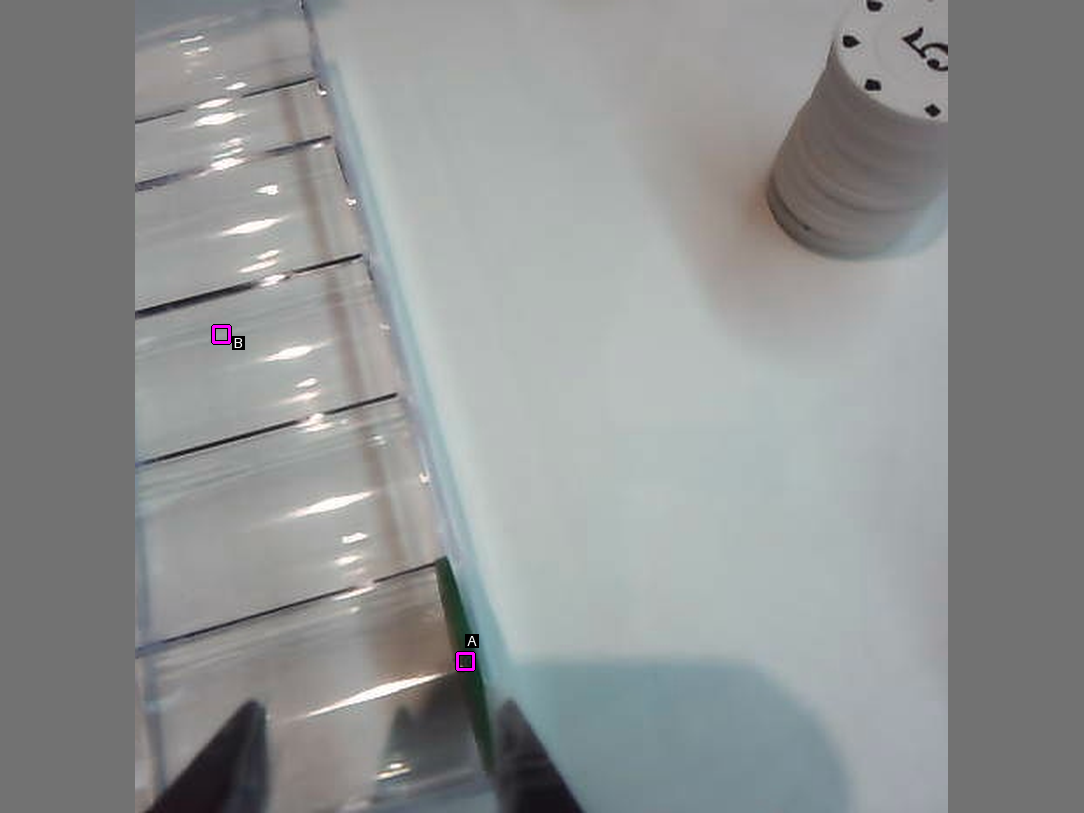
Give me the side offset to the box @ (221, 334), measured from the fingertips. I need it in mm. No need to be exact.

left 55

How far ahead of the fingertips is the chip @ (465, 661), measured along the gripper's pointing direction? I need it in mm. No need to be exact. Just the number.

42

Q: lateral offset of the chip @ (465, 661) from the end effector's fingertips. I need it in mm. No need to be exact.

right 10

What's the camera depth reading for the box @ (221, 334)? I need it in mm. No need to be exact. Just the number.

210

